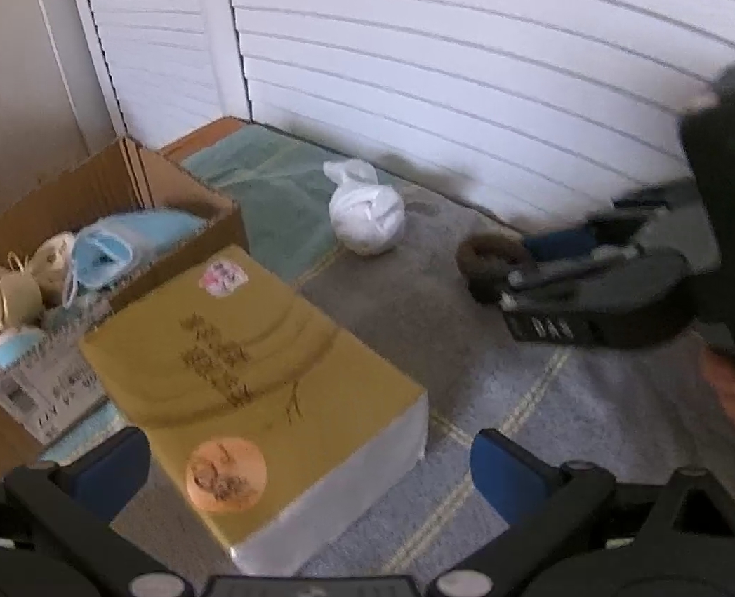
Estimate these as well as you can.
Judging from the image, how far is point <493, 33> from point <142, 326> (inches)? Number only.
10.3
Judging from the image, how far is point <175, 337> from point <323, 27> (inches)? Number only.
11.2
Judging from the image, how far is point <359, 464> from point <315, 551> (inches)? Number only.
1.9
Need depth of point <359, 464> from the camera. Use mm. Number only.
185
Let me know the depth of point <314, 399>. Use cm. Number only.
19.2
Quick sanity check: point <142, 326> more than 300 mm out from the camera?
No
